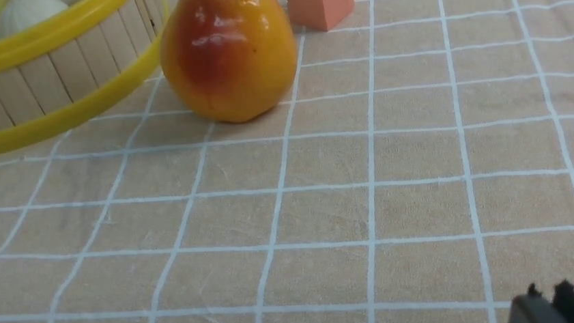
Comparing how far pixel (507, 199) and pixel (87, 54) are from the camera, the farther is pixel (87, 54).
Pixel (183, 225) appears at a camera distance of 13 inches.
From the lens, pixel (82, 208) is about 14 inches away.
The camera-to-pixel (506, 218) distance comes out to 12 inches.
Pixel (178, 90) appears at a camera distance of 15 inches.
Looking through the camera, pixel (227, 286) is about 12 inches away.
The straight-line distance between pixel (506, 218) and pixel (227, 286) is 5 inches.
